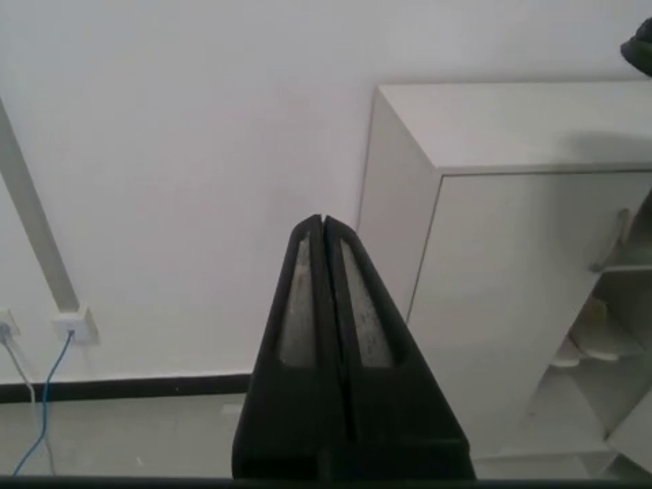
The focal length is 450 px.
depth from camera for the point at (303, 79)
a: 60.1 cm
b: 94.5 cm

a: 60.1 cm

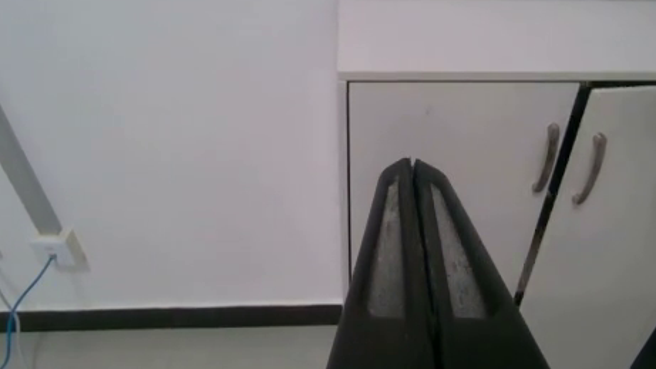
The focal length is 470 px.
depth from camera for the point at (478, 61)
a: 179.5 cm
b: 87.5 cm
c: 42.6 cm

c: 42.6 cm

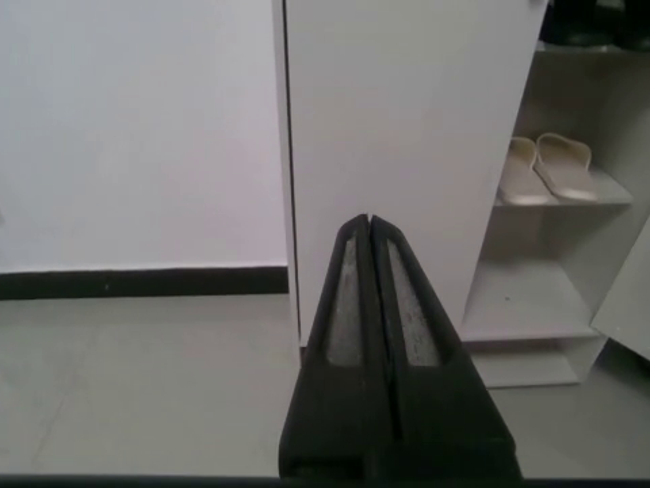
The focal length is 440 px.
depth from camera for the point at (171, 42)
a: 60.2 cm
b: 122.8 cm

a: 60.2 cm

